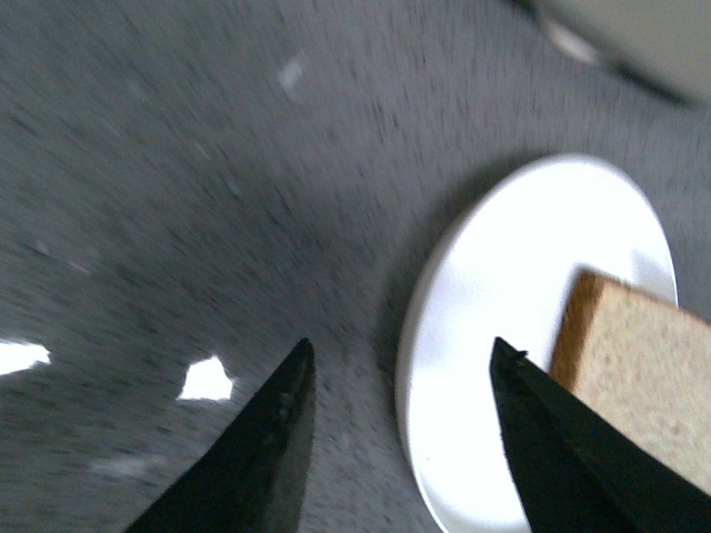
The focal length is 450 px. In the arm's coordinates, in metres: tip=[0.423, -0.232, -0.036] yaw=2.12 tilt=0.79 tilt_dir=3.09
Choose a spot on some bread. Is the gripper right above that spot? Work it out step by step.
Bread: at (633, 354)
Where the gripper would land: (298, 340)
Offset right in the picture ≈ 0.161 m
Offset up in the picture ≈ -0.007 m
Picture right, in the arm's axes = (cos(yaw), sin(yaw)) = (cos(2.12), sin(2.12)) = (-0.522, 0.853)
Picture up, in the arm's axes = (-sin(yaw), cos(yaw)) = (-0.853, -0.522)
Move = offset right · picture right + offset up · picture up = 0.161 · (-0.522, 0.853) + (-0.007) · (-0.853, -0.522) = (-0.078, 0.141) m
New position = tip + move = (0.423, -0.232) + (-0.078, 0.141) = (0.345, -0.091) m
Distance to move = √((-0.078)² + 0.141²) = 0.161 m
Lined up (within 0.02 m)? 0.161 ≥ 0.02, so no
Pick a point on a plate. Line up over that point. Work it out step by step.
Plate: at (497, 278)
Where the gripper would land: (298, 340)
Offset right in the picture ≈ 0.088 m
Offset up in the picture ≈ 0.026 m
Picture right, in the arm's axes = (cos(yaw), sin(yaw)) = (cos(2.12), sin(2.12)) = (-0.522, 0.853)
Picture up, in the arm's axes = (-sin(yaw), cos(yaw)) = (-0.853, -0.522)
Move = offset right · picture right + offset up · picture up = 0.088 · (-0.522, 0.853) + 0.026 · (-0.853, -0.522) = (-0.068, 0.061) m
New position = tip + move = (0.423, -0.232) + (-0.068, 0.061) = (0.355, -0.171) m
Distance to move = √((-0.068)² + 0.061²) = 0.091 m
Lined up before moving (within 0.02 m)? 0.091 ≥ 0.02, so no
